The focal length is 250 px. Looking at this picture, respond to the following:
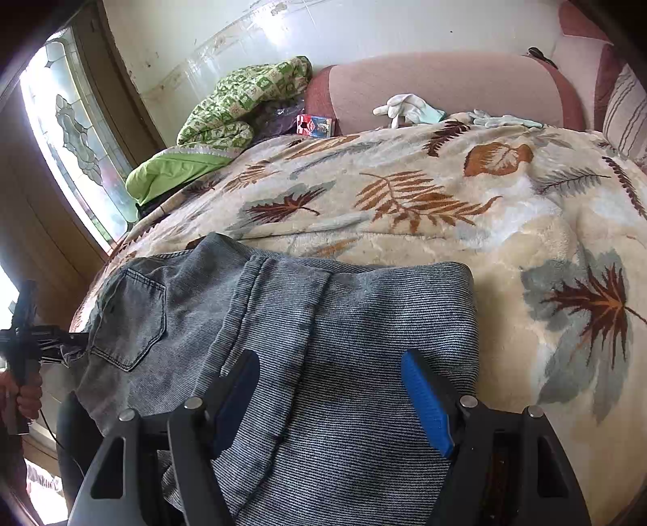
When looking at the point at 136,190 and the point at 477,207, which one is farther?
the point at 136,190

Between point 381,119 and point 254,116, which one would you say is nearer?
point 381,119

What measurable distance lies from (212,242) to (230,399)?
0.205 metres

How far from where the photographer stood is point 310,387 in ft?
0.390

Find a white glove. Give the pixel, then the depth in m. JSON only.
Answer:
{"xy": [409, 107], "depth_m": 0.452}

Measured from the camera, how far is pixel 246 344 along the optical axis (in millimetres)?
148

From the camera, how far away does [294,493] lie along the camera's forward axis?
8.6 cm

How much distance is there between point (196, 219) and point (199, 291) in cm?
27.1

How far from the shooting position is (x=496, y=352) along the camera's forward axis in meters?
0.111

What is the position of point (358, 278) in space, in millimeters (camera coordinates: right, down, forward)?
(18, -4, 147)

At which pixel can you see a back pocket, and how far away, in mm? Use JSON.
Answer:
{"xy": [134, 320], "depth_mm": 213}

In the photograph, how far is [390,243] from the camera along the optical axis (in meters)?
0.204

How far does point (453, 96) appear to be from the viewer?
0.407m

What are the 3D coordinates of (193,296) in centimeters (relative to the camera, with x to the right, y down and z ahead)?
(-12.6, 1.0, 20.9)

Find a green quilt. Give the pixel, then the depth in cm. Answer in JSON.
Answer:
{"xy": [243, 105], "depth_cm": 54.8}

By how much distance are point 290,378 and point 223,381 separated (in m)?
0.046

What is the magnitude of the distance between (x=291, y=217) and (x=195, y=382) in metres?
0.212

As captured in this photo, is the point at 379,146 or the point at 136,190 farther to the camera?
the point at 136,190

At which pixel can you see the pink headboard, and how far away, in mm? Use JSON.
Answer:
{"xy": [445, 89], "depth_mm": 405}

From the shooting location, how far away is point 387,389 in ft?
0.350

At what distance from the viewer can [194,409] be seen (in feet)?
0.218
